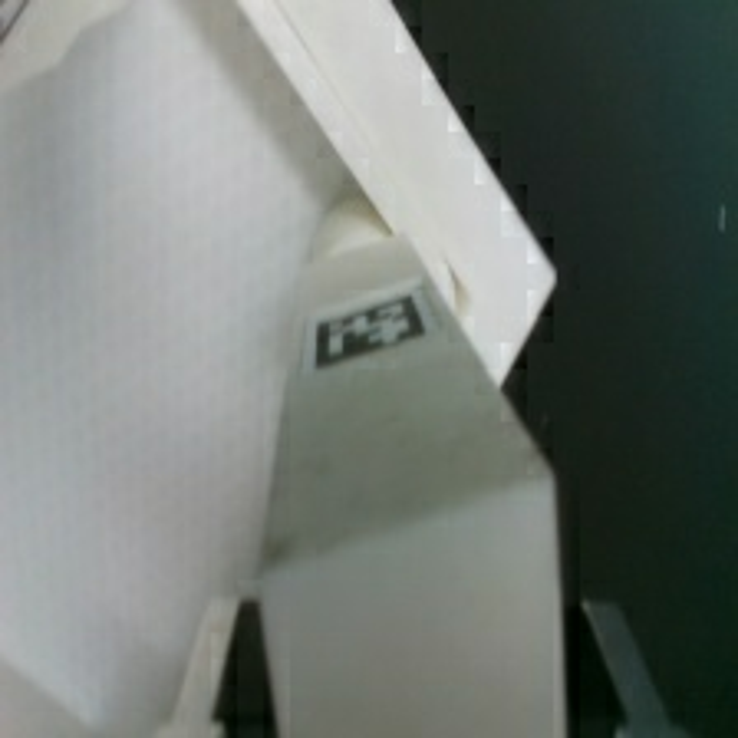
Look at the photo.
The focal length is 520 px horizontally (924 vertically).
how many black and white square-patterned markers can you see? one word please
one
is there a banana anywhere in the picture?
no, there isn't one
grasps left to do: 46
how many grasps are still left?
there are 46 grasps left to do.
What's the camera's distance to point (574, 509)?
About 22.6 centimetres from the camera.
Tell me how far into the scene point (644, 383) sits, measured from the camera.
Around 21.6 centimetres.
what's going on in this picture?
a blurry close-up shows a pale, blocky object with a black and white patterned tag, next to a white edge, with a light textured surface on the left and a dark area on the right.
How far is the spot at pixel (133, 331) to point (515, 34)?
That's roughly 14.6 centimetres.
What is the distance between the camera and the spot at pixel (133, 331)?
Maybe 18.5 centimetres.
